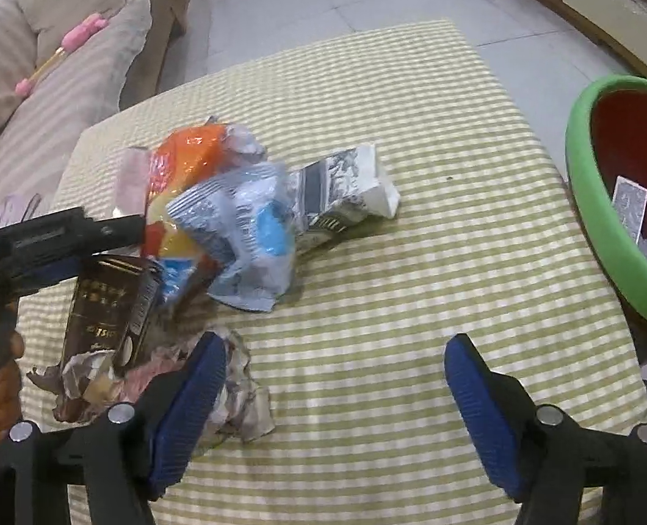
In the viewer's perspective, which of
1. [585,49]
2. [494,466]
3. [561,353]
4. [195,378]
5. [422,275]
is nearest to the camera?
[494,466]

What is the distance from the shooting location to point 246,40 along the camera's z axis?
134.1 centimetres

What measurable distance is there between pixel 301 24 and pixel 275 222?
1.442 metres

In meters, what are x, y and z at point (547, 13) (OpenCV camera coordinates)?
(0.844, -0.933, 0.997)

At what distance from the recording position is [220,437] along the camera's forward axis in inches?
7.98

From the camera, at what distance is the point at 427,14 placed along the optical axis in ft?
3.687

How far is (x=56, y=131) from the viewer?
629 millimetres

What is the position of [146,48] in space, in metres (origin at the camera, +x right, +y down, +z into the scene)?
(-0.601, -0.707, 1.007)

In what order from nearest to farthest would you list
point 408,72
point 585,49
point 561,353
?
point 561,353
point 408,72
point 585,49

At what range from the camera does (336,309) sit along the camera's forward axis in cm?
23.2

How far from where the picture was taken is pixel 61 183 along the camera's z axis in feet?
1.299

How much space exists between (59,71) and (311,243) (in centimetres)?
127.2

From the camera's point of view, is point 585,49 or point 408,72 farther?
point 585,49

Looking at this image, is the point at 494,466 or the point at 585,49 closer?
the point at 494,466

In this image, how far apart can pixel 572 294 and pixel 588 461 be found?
0.165 metres

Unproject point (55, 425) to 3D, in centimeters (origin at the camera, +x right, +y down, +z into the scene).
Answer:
(-22.8, 14.2, 23.7)

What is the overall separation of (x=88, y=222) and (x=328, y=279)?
0.151 meters

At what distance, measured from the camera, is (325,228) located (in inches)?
8.97

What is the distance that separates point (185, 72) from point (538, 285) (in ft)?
5.141

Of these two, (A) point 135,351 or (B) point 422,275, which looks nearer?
(A) point 135,351

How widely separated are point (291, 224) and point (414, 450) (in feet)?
0.475

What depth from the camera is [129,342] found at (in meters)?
0.179

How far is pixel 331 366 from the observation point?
0.714 ft
